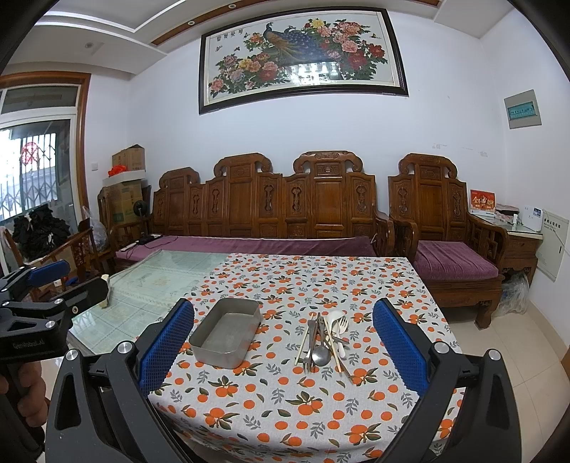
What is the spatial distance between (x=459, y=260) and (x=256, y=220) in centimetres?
146.6

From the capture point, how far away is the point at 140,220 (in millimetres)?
1829

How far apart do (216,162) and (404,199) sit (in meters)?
1.590

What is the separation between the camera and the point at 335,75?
1.330 m

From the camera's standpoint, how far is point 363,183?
1499 millimetres

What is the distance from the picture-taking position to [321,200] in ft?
5.216

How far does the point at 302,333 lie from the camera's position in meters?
0.516

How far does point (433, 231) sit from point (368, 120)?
963mm

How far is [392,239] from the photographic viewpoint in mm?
952

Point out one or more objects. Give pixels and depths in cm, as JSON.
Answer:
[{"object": "empty rectangular metal tray", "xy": [228, 332], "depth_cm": 52.4}]

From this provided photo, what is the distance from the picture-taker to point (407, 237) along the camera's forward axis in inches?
39.80

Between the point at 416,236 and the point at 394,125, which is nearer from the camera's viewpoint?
the point at 416,236

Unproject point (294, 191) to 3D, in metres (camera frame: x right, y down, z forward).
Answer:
(0.078, -0.372, 1.638)

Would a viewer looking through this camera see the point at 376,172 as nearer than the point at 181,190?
Yes

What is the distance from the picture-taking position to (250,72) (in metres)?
1.468

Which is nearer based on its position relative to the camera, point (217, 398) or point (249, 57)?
point (217, 398)

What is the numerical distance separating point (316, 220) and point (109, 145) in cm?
247.1

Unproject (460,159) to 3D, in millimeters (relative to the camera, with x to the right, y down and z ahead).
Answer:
(1411, -650, 1244)
